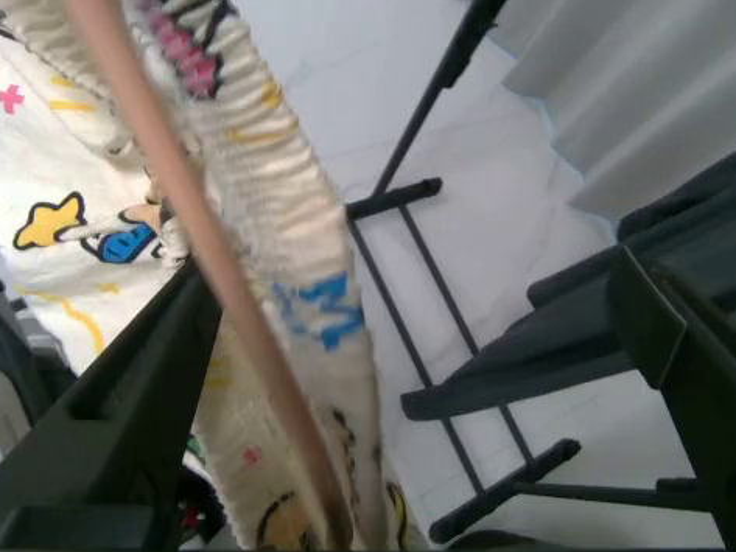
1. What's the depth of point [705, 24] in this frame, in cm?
101.0 centimetres
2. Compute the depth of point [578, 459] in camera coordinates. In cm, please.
117.5 centimetres
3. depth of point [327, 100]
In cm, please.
132.3 centimetres
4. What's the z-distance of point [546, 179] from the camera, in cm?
142.9 centimetres
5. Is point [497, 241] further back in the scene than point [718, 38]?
Yep
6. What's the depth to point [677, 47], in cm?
107.4 centimetres
